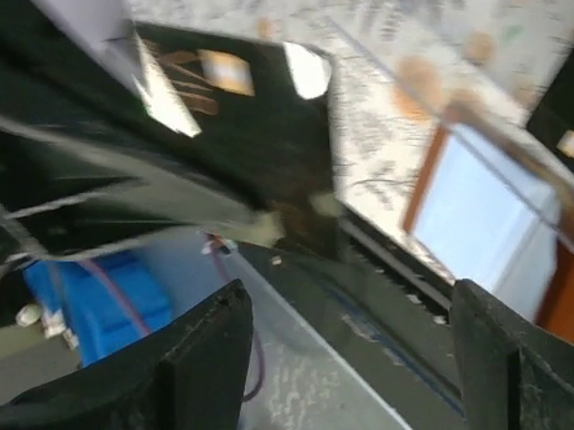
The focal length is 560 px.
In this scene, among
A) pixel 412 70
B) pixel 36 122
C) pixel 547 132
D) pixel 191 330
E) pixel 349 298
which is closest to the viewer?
pixel 191 330

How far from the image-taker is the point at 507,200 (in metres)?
0.316

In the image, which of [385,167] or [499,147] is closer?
[499,147]

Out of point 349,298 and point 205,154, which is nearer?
point 205,154

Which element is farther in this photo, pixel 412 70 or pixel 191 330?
pixel 412 70

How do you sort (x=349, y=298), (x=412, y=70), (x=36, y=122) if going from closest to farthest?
(x=36, y=122), (x=412, y=70), (x=349, y=298)

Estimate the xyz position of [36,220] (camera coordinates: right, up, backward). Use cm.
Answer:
(-8.1, -0.2, -19.5)

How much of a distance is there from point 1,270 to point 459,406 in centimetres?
32.3

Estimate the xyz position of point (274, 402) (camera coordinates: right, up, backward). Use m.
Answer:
(-0.014, -0.224, -0.676)

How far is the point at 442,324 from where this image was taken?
39.3 cm

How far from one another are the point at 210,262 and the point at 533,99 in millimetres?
495

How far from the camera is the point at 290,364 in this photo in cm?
61.0

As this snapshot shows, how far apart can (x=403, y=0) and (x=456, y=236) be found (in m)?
0.153

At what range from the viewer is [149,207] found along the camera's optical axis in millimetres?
186

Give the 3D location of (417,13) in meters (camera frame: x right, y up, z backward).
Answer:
(0.080, 0.122, -0.333)

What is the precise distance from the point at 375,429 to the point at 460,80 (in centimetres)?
33.3

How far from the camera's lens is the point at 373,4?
0.361m

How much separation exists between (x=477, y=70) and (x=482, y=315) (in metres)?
0.237

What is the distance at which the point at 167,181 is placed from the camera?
172mm

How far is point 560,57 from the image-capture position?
265 mm

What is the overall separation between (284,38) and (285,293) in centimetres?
24.8

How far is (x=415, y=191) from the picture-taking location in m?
0.377

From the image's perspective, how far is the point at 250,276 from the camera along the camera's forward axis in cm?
62.7
